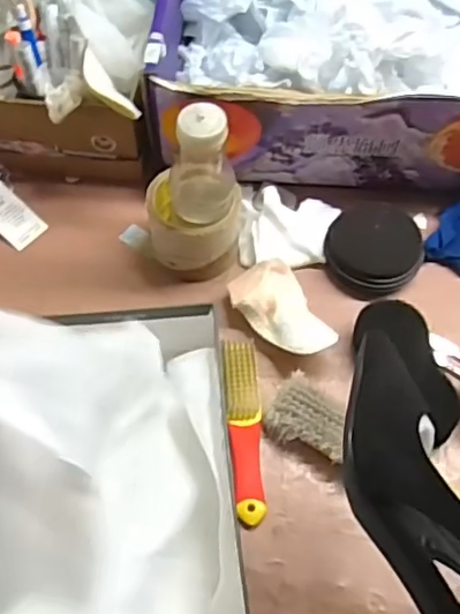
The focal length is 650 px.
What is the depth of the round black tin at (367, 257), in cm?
64.8
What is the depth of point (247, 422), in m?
0.559
